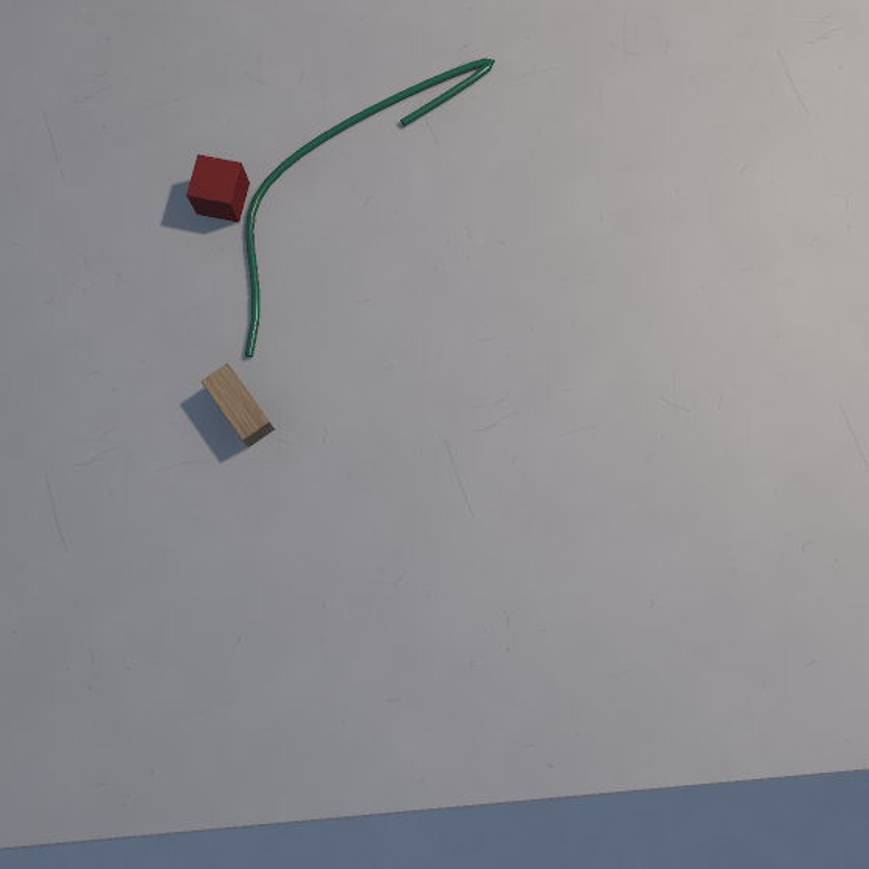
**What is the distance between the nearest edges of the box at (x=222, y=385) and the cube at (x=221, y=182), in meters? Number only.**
0.12

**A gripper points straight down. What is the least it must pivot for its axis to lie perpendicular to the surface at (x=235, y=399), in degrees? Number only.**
0

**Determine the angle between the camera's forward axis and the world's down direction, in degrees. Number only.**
12

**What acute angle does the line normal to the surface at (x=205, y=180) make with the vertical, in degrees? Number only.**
0

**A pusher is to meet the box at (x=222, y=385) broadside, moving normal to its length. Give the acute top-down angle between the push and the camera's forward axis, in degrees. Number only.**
54

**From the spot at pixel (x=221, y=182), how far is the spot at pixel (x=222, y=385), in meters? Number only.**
0.16

